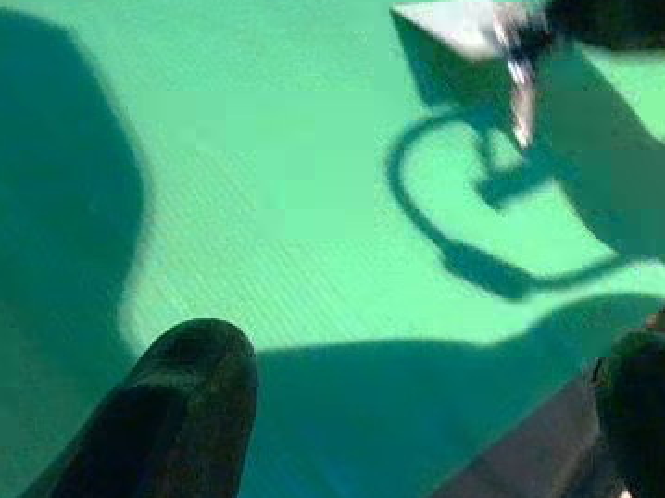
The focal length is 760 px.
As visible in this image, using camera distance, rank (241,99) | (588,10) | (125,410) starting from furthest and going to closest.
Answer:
1. (241,99)
2. (588,10)
3. (125,410)

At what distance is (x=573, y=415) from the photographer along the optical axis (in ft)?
0.852

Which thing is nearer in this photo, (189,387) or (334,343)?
(189,387)

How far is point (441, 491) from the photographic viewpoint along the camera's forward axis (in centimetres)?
24.1

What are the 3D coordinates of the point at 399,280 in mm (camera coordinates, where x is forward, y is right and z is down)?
(272, 25, 12)

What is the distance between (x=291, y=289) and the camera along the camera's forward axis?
0.262 metres

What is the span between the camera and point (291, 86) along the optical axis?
0.306 metres

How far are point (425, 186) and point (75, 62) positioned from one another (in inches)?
5.59

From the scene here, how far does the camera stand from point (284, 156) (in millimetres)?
289

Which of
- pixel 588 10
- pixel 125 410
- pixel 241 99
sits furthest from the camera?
pixel 241 99

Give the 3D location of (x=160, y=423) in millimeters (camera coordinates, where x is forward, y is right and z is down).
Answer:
(72, -17, 17)

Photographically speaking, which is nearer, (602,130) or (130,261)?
(130,261)

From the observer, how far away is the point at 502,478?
245mm

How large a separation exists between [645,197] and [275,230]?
15.9 cm

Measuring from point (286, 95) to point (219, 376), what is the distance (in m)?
0.229

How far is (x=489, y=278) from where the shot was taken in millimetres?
279

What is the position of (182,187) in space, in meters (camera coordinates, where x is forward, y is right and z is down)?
(0.275, -0.053, -0.021)

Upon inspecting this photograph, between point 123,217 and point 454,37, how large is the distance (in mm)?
158

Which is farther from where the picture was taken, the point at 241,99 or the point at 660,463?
the point at 241,99

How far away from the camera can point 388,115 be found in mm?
307

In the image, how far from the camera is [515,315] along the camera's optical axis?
0.900 ft

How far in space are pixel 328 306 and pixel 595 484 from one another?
111 millimetres

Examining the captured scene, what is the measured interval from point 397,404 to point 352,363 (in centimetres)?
2.0
